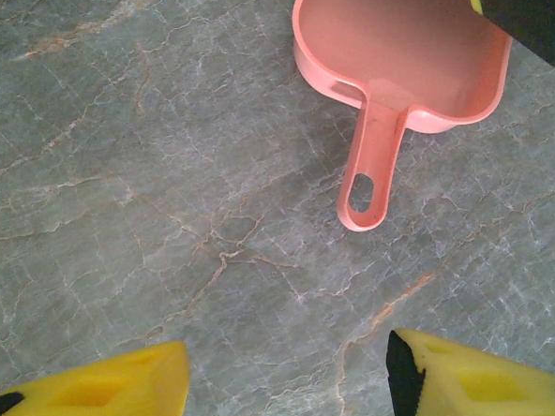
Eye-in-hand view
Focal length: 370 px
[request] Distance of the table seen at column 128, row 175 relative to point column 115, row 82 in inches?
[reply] 2.2 inches
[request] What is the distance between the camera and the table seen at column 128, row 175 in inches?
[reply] 8.7 inches
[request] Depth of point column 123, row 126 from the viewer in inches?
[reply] 8.7 inches
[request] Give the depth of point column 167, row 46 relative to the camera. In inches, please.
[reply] 9.0 inches
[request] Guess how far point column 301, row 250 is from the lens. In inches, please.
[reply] 9.1 inches
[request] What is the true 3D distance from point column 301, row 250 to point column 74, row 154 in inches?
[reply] 5.8 inches
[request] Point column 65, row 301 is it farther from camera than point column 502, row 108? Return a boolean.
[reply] false
